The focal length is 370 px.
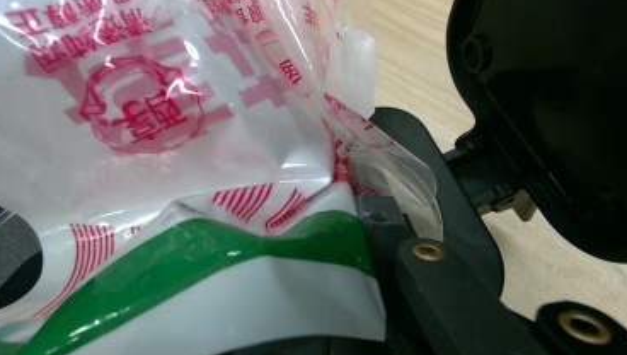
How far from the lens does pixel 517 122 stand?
3.80 inches

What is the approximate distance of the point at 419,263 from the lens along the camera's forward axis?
6.5 cm

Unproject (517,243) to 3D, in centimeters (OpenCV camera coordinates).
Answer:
(9.4, 3.0, 17.1)

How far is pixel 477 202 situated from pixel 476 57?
4.1cm

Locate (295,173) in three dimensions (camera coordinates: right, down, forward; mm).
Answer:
(-4, -1, 85)

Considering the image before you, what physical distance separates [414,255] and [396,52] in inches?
7.70

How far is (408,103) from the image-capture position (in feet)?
0.715

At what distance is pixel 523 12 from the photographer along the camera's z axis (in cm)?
8.3

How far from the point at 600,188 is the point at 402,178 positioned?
41 millimetres

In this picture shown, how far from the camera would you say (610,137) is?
7.2 cm

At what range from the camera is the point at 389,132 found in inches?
4.03

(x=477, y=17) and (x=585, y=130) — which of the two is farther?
(x=477, y=17)

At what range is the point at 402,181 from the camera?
0.091 m

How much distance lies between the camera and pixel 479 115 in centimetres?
10.6

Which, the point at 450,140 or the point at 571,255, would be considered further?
the point at 450,140

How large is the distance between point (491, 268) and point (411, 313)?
1.60 inches

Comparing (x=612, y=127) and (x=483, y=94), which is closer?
(x=612, y=127)

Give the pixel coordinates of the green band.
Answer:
(210, 246)
